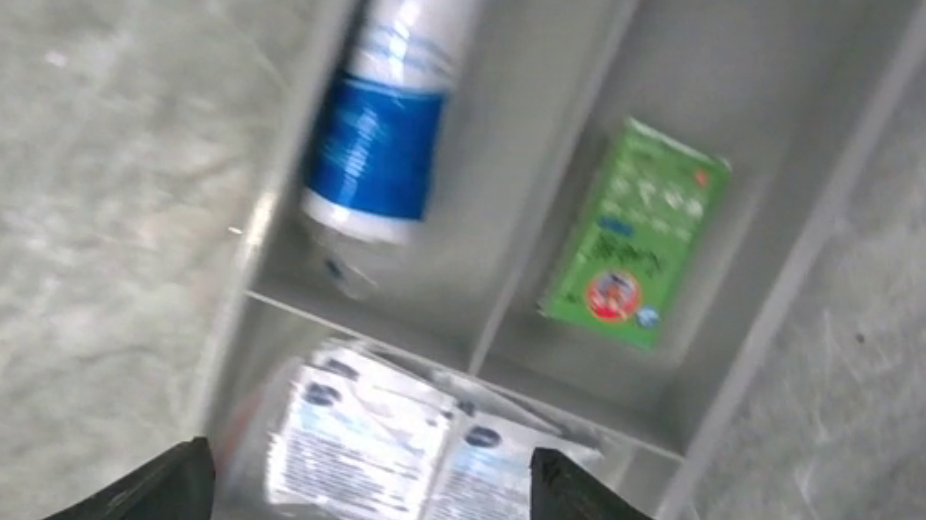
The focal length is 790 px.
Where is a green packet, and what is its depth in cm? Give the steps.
Pixel: (658, 187)
Edge pixels: (596, 329), (678, 142)
Size in the image = √((678 - 596)² + (329 - 142)²) = 204 px
Real size ≈ 5.6 cm
Depth = focal length · real size / size in the image = 790 · 5.6 / 204 = 21.7 cm
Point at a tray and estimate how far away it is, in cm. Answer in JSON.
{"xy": [733, 35], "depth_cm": 22.6}
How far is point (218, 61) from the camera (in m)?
0.235
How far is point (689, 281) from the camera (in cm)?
24.5
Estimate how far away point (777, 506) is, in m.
0.264
